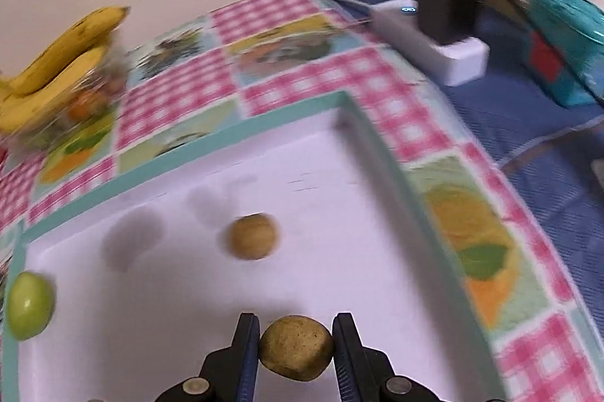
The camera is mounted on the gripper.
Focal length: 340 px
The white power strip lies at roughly 22.0 cm from the camera.
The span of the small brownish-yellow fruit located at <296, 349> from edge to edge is 2.5 cm.
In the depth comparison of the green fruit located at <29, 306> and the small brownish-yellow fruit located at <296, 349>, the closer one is the small brownish-yellow fruit.
